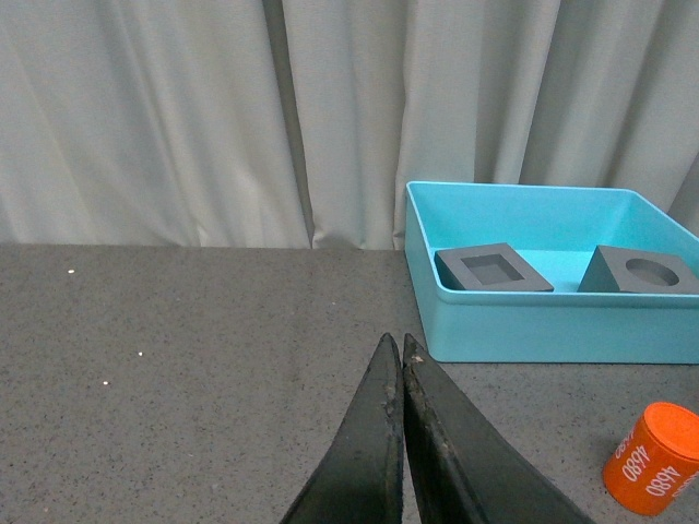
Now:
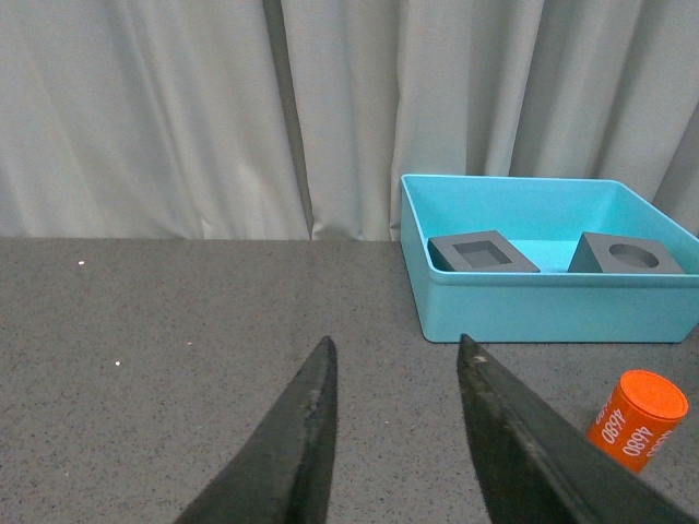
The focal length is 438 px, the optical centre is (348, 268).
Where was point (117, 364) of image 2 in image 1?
[105, 383]
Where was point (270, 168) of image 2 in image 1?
[269, 174]
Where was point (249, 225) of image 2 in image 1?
[247, 232]
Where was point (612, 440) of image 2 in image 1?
[634, 478]
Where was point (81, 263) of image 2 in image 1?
[71, 272]
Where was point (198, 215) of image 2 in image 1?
[194, 222]
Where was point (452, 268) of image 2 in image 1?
[461, 285]
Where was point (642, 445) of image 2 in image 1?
[668, 486]
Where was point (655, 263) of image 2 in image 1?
[675, 281]
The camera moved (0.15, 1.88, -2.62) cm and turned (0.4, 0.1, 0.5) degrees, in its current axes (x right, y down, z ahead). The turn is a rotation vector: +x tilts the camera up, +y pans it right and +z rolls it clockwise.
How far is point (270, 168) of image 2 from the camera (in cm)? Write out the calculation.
In image 1: (269, 174)
Lens distortion: small
With the camera's turn undone = (269, 174) rotated by (-0.4, -0.1, -0.5) degrees = (268, 178)
Parallax in y = 178 − 168 = 10 px
Pixels from centre = 178 − 268 = -90 px
Depth = (focal length × move down − pixels from centre × move ahead) ÷ parallax = (438 × 1.88 − (-90) × (-2.62)) ÷ 10 = (823.44 − 235.8) ÷ 10 = 587.64 ÷ 10 = 58.8 cm
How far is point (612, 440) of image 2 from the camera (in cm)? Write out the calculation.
In image 1: (634, 478)
Lens distortion: small
With the camera's turn undone = (634, 478) rotated by (-0.4, -0.1, -0.5) degrees = (636, 479)
Parallax in y = 479 − 440 = 39 px
Pixels from centre = 479 − 268 = 211 px
Depth = (focal length × move down − pixels from centre × move ahead) ÷ parallax = (438 × 1.88 − 211 × (-2.62)) ÷ 39 = (823.44 − (-552.82)) ÷ 39 = 1376.26 ÷ 39 = 35.3 cm
